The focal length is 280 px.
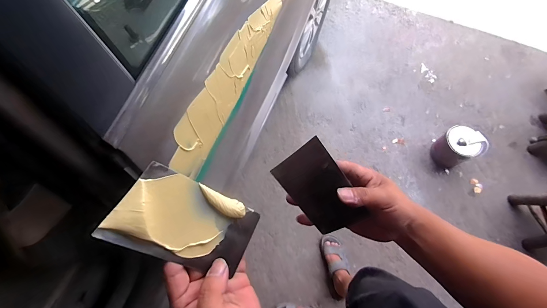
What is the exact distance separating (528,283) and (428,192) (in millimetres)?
1157

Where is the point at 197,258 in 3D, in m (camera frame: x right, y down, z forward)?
(-0.073, 0.101, 0.272)

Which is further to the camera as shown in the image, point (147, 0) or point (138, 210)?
point (147, 0)

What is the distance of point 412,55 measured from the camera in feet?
5.512

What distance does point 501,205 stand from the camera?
4.463 ft

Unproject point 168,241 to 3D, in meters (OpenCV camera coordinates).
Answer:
(-0.094, 0.079, 0.252)

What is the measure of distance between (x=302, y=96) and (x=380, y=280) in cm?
105.0

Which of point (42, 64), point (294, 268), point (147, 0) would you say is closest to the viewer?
point (42, 64)

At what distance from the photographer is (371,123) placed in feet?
4.885

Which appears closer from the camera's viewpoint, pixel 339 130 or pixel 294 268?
pixel 294 268

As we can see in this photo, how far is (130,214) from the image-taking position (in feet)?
0.773

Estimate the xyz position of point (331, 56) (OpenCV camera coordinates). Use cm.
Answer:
(33.8, -56.9, 165.3)

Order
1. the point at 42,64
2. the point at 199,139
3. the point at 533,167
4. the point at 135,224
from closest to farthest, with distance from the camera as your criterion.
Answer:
the point at 135,224 < the point at 42,64 < the point at 199,139 < the point at 533,167

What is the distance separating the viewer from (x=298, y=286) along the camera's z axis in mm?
1218

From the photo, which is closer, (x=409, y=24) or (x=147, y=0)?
(x=147, y=0)

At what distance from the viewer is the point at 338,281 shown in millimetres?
1148

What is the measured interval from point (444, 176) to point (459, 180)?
7.5 centimetres

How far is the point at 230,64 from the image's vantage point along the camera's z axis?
535 mm

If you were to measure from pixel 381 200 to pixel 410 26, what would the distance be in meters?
1.820

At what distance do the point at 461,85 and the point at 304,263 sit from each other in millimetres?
1319

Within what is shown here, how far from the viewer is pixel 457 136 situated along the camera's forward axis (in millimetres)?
1268

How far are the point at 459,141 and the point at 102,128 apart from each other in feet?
4.531

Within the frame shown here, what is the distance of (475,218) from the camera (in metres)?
1.337
